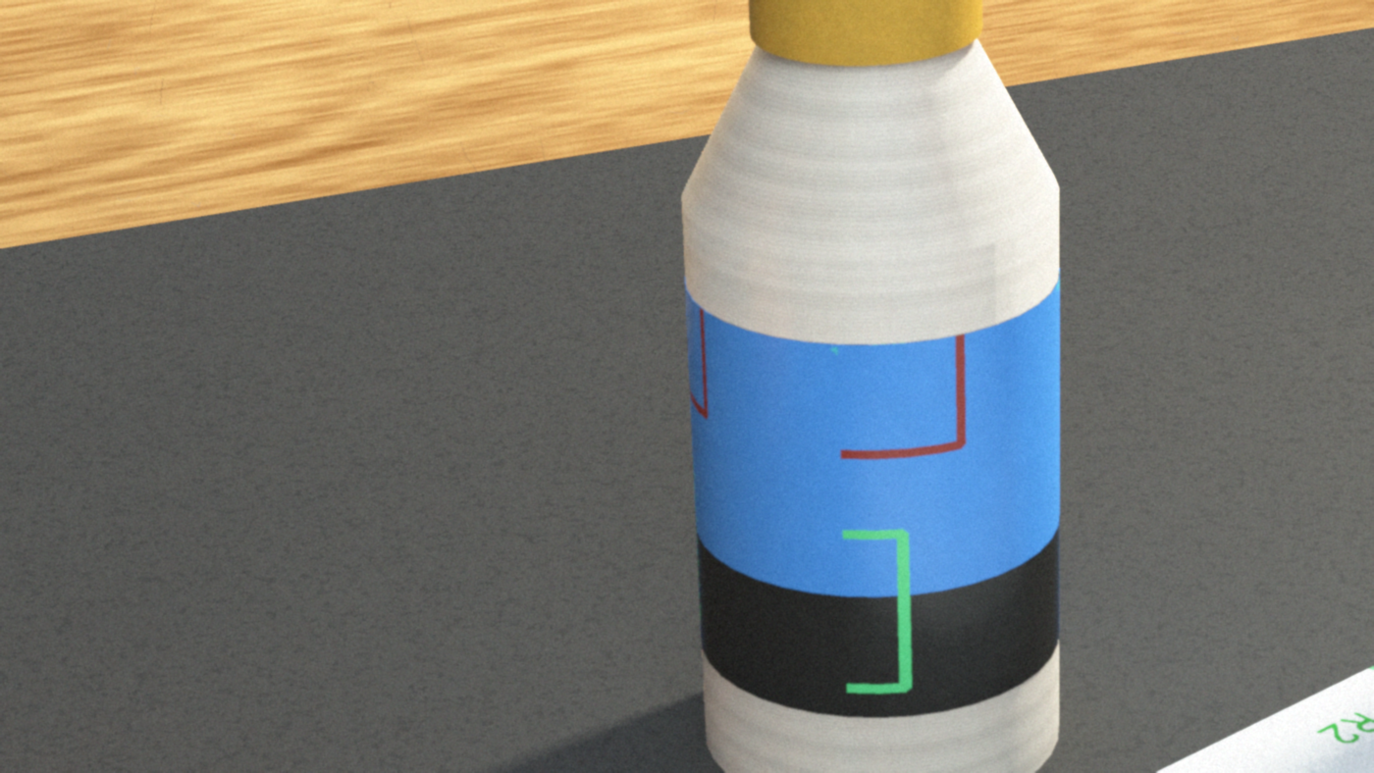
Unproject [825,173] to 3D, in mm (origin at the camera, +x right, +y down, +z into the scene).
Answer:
(17, -27, 443)

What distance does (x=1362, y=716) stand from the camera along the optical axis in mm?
461

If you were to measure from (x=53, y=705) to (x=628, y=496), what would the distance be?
10.4 centimetres

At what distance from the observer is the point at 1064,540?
54.8cm

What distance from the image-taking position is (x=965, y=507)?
1.499 ft

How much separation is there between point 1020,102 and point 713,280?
297 mm

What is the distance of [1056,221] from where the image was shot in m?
0.459

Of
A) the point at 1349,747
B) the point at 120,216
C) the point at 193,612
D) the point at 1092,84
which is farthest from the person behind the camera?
the point at 120,216

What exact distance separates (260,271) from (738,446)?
0.748 ft

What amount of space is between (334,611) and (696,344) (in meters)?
0.099

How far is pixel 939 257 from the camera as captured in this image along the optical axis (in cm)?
44.2

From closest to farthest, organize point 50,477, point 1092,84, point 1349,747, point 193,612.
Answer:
point 1349,747 < point 193,612 < point 50,477 < point 1092,84

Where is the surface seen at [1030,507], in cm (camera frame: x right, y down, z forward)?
(4.5, 1.6, 46.5)

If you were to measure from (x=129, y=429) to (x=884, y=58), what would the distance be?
0.207 meters

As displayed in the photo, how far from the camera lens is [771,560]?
46.3cm

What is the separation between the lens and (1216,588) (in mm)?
530

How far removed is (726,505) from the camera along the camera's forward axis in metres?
0.466

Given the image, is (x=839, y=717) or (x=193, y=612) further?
(x=193, y=612)

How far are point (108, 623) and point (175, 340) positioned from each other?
0.368ft

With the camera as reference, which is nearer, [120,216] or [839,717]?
[839,717]

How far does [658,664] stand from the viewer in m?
0.515

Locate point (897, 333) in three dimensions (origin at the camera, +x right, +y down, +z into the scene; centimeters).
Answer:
(2.7, -0.7, 44.5)

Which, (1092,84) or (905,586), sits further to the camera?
(1092,84)
